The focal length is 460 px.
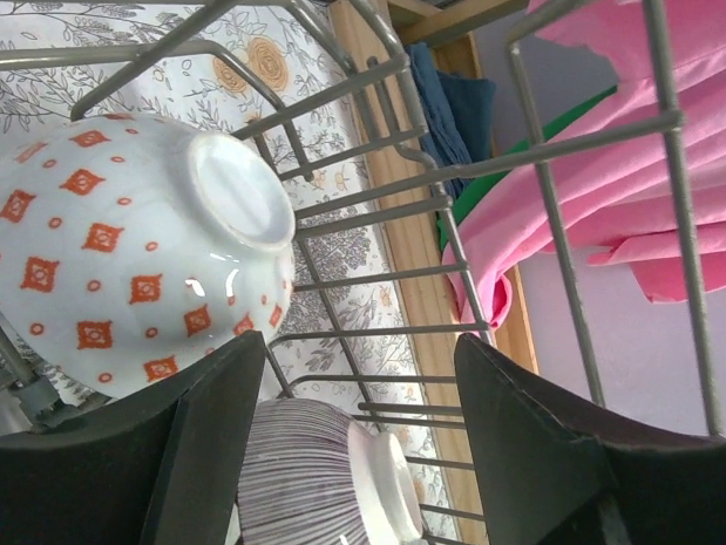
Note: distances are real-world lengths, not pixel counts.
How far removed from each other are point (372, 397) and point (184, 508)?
0.326m

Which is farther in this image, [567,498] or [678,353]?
[678,353]

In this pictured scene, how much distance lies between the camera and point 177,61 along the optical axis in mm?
284

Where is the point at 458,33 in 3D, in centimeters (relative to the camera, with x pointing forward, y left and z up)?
(48.0, -10.0, 25.2)

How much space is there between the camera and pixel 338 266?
1.263 feet

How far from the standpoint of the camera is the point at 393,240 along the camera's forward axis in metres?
0.442

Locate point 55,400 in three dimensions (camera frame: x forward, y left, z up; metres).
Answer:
(0.170, 0.116, -0.048)

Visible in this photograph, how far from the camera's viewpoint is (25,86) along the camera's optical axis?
21.1 centimetres

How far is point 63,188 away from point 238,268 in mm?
55

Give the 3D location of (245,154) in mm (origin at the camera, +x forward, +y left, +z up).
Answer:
(172, 44, 44)

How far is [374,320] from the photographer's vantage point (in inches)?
16.49

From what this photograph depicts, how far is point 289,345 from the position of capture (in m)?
0.327

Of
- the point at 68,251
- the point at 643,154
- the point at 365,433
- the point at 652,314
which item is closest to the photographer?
the point at 68,251

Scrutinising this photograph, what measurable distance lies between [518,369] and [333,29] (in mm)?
390

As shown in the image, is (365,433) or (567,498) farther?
(365,433)

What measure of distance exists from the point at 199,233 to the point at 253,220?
24 millimetres

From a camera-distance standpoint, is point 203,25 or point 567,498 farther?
point 203,25

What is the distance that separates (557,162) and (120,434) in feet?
1.103

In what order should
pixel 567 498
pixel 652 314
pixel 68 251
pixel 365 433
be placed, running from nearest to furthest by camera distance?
1. pixel 567 498
2. pixel 68 251
3. pixel 365 433
4. pixel 652 314

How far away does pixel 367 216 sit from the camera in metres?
0.219

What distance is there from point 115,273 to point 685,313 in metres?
0.629

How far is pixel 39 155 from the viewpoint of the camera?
13.7 cm

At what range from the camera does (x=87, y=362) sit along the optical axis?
13.3cm
